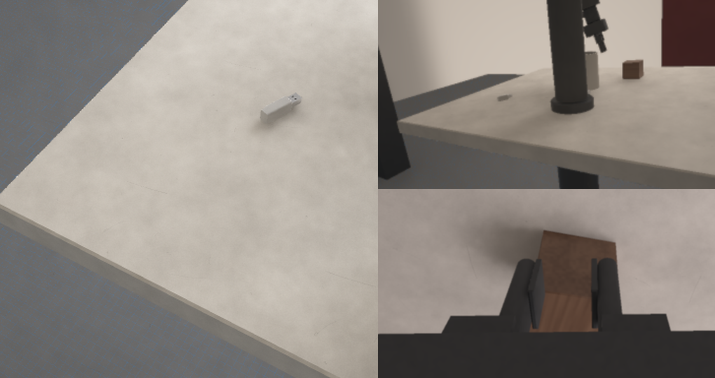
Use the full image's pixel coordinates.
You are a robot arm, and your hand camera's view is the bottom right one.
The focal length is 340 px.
Relative to the claw's center line in the wrist camera, how far up or down is the block seen at x=569, y=280? Answer in m. down by 0.042 m
How far forward, along the gripper's axis, is the block seen at x=569, y=280 from the tips of the jaws? Answer in m. 0.056 m
